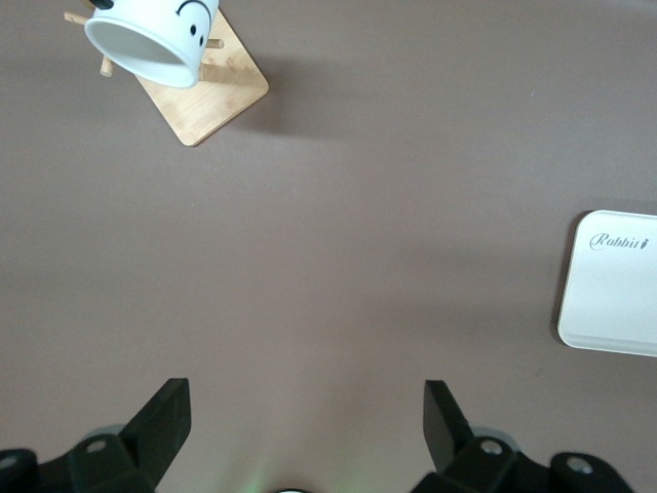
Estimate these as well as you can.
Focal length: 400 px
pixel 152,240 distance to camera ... 0.65 m
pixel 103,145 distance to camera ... 0.63 m
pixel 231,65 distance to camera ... 0.59 m
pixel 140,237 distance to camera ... 0.65 m
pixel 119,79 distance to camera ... 0.61 m
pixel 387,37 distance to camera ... 0.59 m
